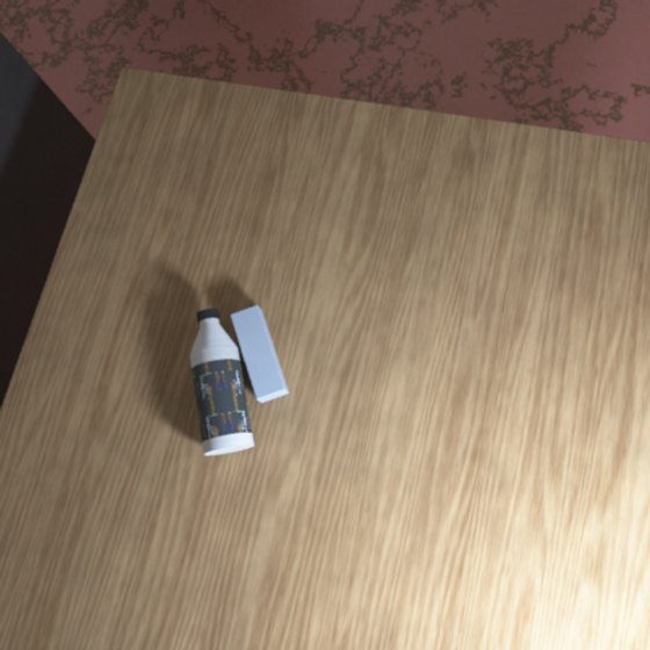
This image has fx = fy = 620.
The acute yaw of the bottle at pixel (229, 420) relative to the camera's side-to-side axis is 79°.
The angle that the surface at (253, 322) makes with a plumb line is 90°.
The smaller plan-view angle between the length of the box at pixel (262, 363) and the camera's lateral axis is 71°.
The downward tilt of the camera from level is 74°.
